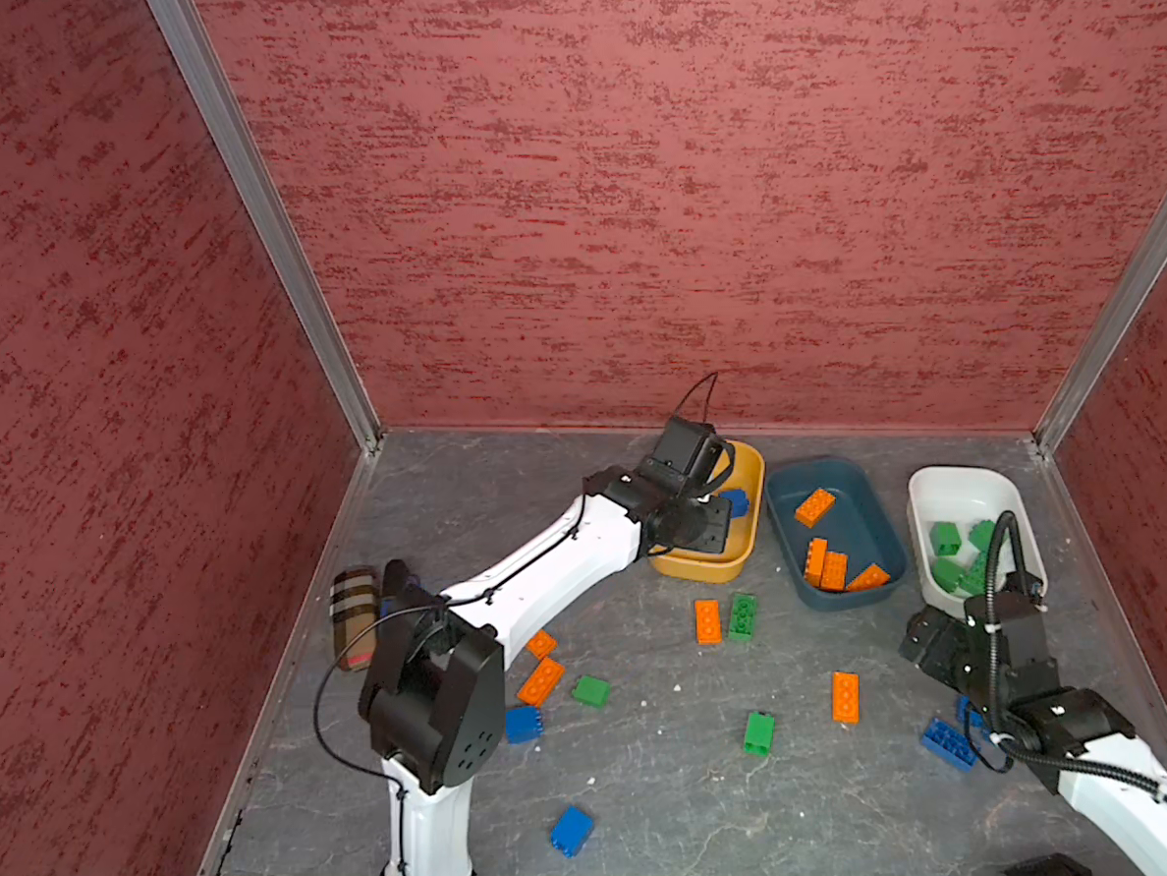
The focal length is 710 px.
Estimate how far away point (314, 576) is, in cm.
110.7
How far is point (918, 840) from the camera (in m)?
0.83
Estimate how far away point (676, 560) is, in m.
1.00
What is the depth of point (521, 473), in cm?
118.7
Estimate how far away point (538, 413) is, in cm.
124.3
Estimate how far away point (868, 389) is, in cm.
120.0
